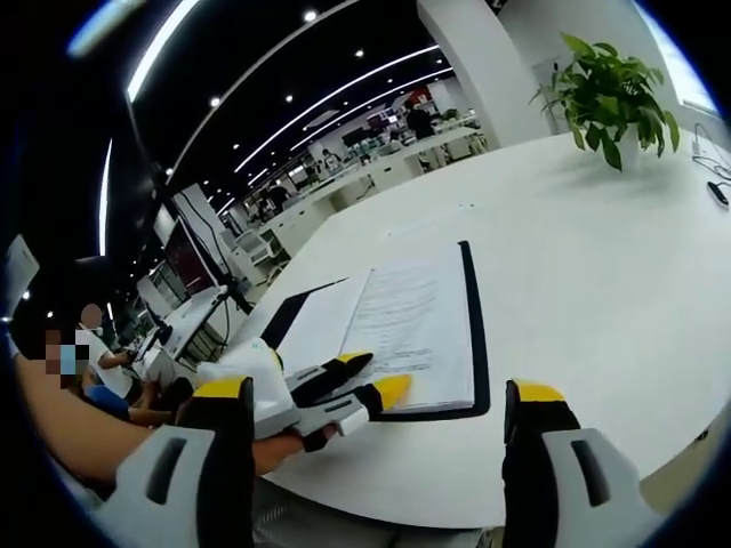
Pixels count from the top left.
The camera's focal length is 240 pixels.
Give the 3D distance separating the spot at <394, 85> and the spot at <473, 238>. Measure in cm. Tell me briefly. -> 677.6 centimetres or so.
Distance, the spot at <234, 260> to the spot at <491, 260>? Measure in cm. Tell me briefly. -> That's roughly 381.8 centimetres.
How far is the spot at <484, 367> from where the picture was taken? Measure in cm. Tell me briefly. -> That's 21.9 centimetres.
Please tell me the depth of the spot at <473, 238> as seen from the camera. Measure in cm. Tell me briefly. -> It's about 42.2 centimetres away.
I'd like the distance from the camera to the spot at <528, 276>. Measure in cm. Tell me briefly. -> About 28.1 centimetres.
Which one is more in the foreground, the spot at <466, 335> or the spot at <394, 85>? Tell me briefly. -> The spot at <466, 335> is the nearer one.
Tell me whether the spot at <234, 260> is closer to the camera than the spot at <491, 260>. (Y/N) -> N
